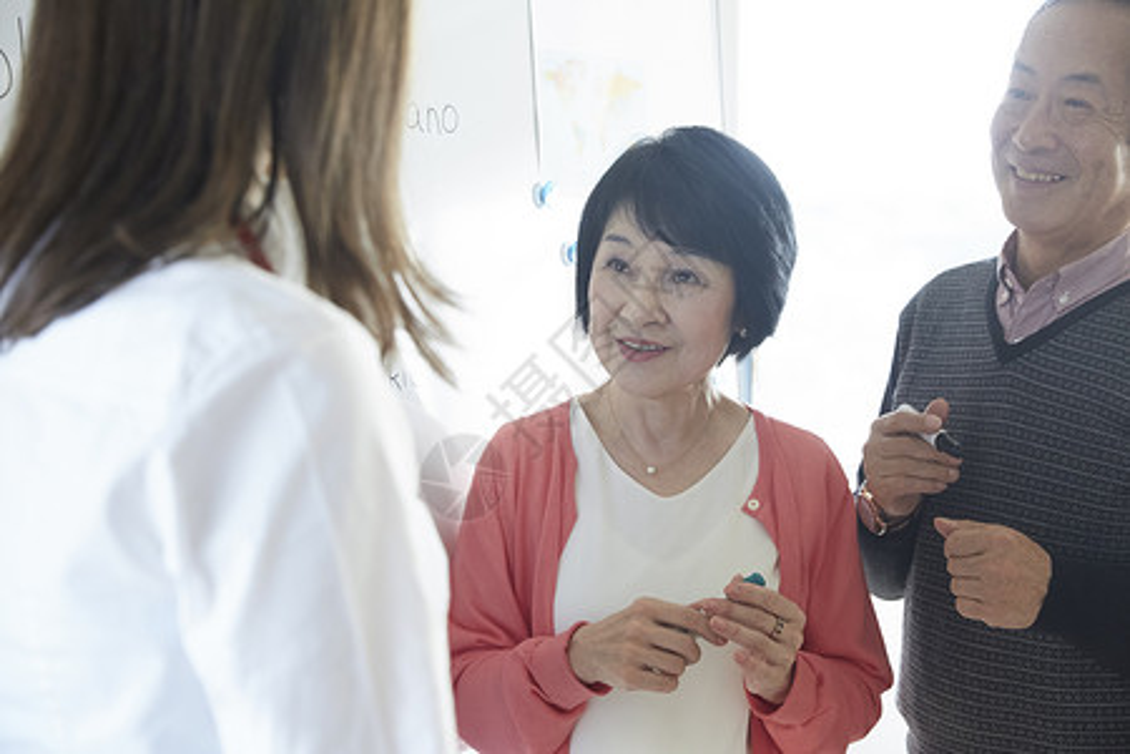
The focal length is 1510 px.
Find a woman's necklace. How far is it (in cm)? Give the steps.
Location: (636, 453)
Edges: (616, 433), (699, 443)
Size in pixels = √((699 - 616)² + (443 - 433)²) = 84 px
Actual size ≈ 7.5 cm
Depth = focal length × actual size / size in pixels = 1510 × 7.5 / 84 = 134.8 cm
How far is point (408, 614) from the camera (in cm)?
81.1
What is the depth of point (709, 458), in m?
1.362
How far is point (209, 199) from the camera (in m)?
0.816
